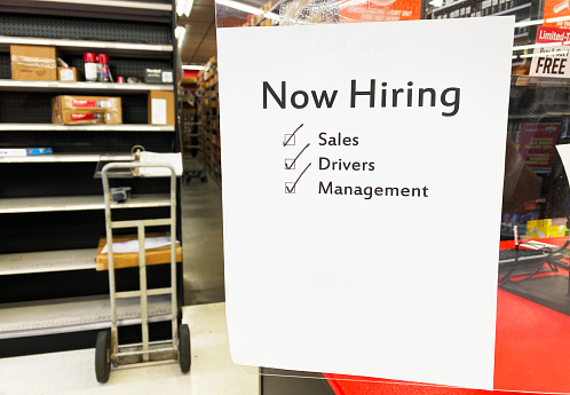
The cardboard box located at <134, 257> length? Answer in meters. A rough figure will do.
0.5
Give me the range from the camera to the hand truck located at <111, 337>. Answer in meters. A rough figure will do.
3.3
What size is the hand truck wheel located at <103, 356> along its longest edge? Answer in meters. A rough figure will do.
0.3
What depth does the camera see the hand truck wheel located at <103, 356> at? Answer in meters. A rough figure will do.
3.1
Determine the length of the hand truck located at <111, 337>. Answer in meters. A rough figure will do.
1.1
